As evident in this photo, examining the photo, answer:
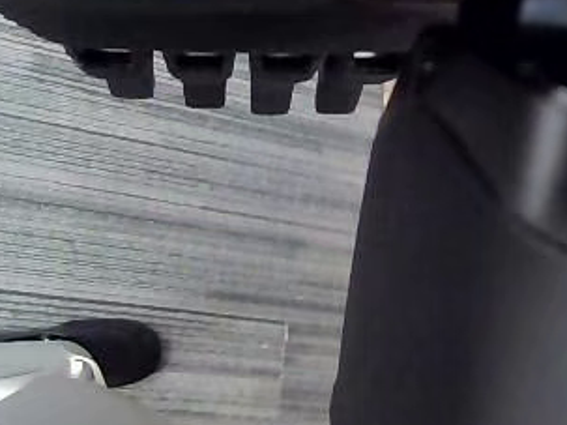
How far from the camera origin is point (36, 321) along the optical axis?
58.7 centimetres

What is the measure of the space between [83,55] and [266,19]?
1.62 inches

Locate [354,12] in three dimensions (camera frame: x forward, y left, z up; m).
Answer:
(0.066, -0.008, 0.024)

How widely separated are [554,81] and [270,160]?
2.204 feet

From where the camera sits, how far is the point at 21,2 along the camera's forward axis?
2.41 inches

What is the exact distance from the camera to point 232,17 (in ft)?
0.222

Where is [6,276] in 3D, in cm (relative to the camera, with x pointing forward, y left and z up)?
(58.0, 29.3, -6.7)

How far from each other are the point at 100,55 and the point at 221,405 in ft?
2.035

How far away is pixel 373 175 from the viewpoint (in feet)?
0.234

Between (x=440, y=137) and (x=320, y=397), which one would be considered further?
(x=320, y=397)

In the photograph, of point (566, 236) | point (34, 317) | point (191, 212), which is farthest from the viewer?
point (191, 212)

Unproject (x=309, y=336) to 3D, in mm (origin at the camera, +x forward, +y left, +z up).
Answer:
(714, -32, -154)

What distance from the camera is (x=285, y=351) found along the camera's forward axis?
27.52 inches

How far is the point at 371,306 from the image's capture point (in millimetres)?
70

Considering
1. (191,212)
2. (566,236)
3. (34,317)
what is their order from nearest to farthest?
(566,236) < (34,317) < (191,212)

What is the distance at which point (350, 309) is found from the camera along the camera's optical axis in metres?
0.078

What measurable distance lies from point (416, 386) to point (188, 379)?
0.622m

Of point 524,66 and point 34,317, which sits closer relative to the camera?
point 524,66

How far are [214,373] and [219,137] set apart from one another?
0.284 metres

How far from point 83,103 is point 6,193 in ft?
0.434

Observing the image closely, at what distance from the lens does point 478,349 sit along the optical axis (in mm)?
55

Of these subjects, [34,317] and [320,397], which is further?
[320,397]

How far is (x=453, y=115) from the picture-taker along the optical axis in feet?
0.188
